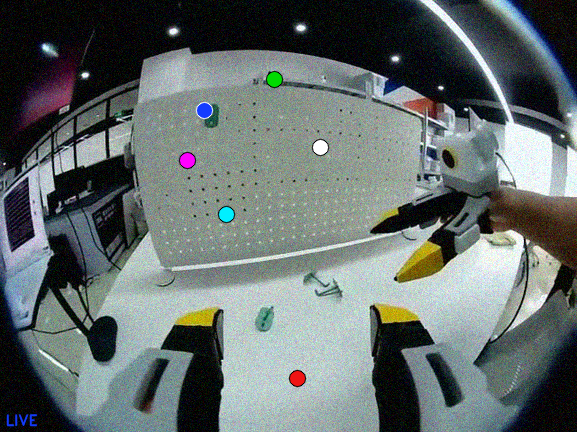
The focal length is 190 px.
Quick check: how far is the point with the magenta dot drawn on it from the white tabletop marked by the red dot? about 38.9 centimeters
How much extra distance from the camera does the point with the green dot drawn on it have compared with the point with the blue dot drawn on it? about 147.9 centimeters
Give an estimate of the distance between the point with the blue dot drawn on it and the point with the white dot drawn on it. about 24.0 centimeters
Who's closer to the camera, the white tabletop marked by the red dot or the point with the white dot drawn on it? the white tabletop marked by the red dot
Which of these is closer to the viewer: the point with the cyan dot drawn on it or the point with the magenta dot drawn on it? the point with the magenta dot drawn on it
